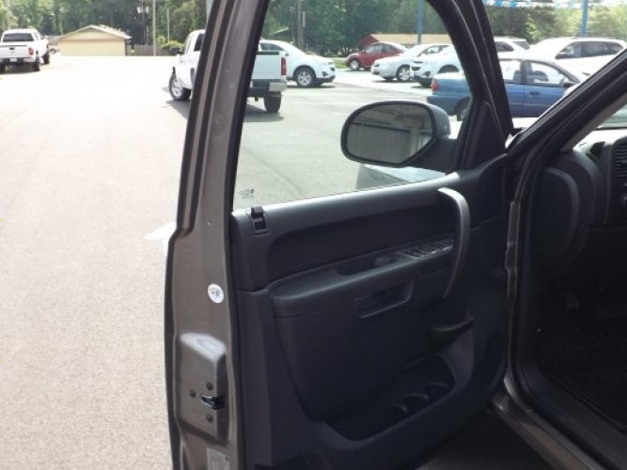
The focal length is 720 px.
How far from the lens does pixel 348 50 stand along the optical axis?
246cm

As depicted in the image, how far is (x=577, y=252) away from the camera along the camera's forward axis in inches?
103

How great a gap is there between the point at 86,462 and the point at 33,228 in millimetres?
4105

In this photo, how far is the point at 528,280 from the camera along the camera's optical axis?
2.56m

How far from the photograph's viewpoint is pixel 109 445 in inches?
122

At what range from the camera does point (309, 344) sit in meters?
1.82

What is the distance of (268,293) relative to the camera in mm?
1734

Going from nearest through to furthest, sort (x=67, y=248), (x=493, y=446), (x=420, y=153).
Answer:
(x=420, y=153) < (x=493, y=446) < (x=67, y=248)

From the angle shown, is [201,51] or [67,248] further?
[67,248]

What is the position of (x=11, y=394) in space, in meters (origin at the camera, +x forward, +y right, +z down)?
(3.53, -1.50, 0.79)

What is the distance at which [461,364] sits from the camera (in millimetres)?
2382

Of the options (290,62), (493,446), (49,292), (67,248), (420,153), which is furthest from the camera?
(67,248)

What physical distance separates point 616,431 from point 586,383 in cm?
43

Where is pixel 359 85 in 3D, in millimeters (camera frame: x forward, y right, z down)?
(2420, 152, -498)

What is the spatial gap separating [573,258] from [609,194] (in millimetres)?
264

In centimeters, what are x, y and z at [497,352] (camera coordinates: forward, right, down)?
(249, 63, 40)

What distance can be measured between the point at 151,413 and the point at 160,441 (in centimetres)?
26

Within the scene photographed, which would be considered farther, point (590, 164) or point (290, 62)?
point (590, 164)

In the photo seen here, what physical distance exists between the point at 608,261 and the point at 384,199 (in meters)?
1.23

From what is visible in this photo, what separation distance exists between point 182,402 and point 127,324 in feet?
8.92

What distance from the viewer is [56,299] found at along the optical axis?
4816 mm

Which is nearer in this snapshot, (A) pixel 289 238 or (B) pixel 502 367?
(A) pixel 289 238

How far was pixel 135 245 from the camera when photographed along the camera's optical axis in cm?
614
